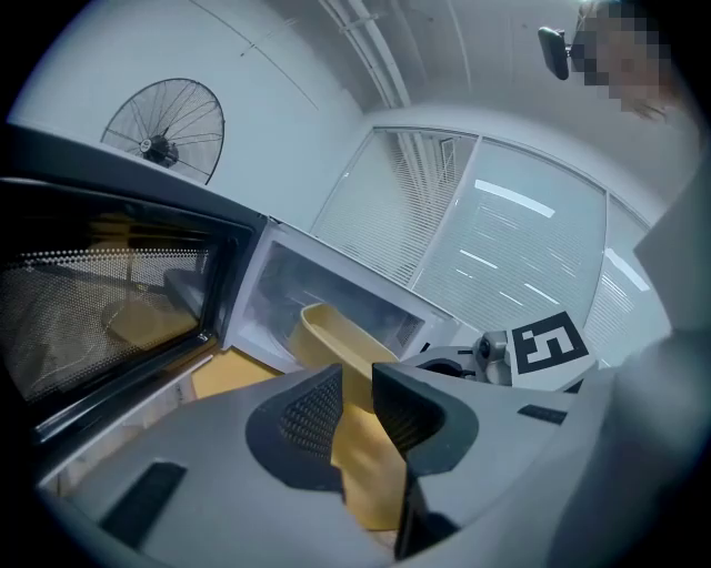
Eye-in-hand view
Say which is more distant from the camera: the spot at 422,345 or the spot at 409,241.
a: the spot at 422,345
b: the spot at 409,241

b

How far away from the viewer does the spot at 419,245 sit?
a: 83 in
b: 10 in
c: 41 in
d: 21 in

c

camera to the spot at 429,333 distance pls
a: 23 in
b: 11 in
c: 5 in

b

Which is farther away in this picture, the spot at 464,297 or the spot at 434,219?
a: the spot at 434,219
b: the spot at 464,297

a

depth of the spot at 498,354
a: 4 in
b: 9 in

a

